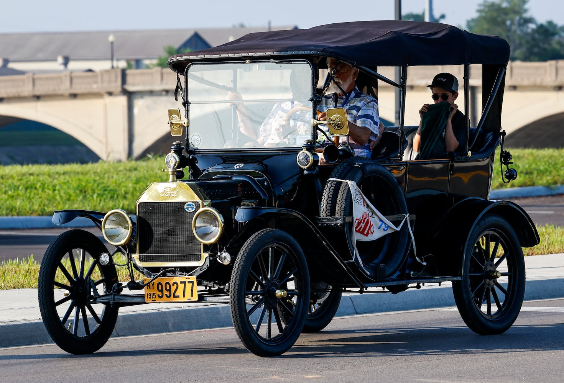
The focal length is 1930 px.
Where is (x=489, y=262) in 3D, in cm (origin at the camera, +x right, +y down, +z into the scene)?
(162, 55, 1504)

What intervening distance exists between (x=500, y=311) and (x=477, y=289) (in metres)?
0.36

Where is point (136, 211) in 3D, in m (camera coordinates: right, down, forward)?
(-0.95, 0.13, 12.66)

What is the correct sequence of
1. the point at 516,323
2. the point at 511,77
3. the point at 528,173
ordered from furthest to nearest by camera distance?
the point at 511,77
the point at 528,173
the point at 516,323

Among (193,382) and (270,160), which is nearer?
(193,382)

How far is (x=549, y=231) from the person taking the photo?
28250mm

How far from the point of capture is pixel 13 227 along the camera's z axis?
37156 millimetres

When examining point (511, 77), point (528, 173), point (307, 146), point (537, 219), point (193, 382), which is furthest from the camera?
point (511, 77)

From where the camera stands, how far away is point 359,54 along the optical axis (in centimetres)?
1356

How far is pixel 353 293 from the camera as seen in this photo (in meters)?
18.2

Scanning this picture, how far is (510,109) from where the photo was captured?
79.2 metres

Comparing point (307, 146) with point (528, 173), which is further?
point (528, 173)

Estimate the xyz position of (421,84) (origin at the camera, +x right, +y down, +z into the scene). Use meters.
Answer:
(5.48, -4.20, 75.62)

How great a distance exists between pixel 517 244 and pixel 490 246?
725 mm

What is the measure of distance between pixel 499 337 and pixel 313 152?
217 cm

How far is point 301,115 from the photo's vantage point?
44.9 feet

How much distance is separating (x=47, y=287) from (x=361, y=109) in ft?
9.94

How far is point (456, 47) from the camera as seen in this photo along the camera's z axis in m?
15.2

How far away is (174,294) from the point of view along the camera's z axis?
12.1 metres

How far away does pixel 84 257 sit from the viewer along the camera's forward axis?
13.1m

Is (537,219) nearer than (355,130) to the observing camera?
No

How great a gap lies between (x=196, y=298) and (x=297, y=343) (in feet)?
7.21

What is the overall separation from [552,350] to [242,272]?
8.53 ft
